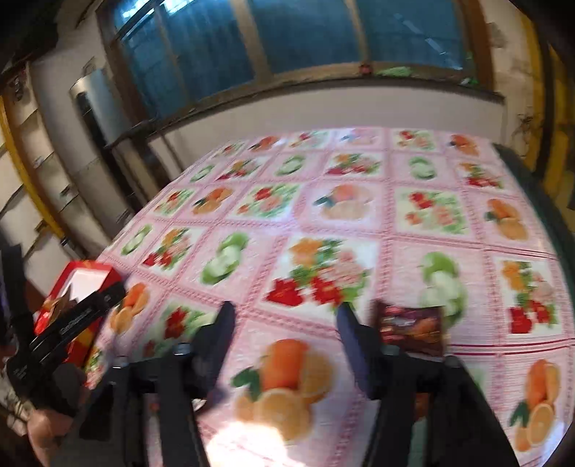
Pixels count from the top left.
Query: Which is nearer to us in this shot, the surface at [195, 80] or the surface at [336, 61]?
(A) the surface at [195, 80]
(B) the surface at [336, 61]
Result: B
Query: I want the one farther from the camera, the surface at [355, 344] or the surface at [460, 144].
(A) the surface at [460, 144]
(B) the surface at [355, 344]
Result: A
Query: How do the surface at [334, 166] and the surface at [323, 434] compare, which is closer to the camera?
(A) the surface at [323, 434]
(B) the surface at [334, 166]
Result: A
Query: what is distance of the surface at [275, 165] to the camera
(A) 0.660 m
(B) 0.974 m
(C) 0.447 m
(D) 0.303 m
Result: C
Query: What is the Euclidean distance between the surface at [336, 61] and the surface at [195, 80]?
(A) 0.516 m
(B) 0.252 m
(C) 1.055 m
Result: C
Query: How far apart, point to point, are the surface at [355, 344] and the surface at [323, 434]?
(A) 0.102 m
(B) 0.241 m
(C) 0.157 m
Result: A
